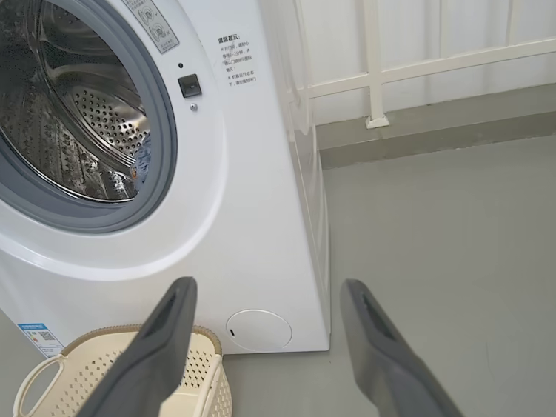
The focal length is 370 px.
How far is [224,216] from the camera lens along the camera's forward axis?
45.0 cm

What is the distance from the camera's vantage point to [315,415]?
0.495 meters

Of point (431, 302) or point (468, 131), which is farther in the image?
point (468, 131)

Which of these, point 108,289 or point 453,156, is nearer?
point 108,289

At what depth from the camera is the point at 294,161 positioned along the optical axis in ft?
1.349

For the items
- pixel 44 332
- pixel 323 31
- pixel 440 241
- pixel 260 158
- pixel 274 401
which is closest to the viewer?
pixel 260 158

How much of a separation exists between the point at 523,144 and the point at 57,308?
1241mm

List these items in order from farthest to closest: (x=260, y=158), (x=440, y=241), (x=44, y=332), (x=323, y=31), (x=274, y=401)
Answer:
(x=323, y=31) → (x=440, y=241) → (x=44, y=332) → (x=274, y=401) → (x=260, y=158)

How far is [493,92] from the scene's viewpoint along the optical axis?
119.6 cm

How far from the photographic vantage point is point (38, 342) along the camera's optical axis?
0.647 m

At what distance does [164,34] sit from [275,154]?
0.164 meters

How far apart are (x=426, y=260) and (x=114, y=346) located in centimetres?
59.5

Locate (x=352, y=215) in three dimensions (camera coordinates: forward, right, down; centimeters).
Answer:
(93.1, 18.9, 1.9)

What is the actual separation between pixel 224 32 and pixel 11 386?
0.764 m

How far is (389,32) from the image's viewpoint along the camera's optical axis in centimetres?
109.0

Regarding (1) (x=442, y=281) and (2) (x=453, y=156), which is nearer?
(1) (x=442, y=281)

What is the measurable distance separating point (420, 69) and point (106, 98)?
0.876m

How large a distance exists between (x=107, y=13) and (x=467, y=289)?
66.5 centimetres

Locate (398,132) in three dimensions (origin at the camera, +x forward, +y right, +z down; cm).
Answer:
(112.0, 36.1, -22.7)

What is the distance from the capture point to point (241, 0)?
12.95 inches

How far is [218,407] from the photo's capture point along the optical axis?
438 mm

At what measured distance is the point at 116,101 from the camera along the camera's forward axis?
702mm

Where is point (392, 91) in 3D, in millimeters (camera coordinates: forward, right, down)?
(1203, 365, -374)
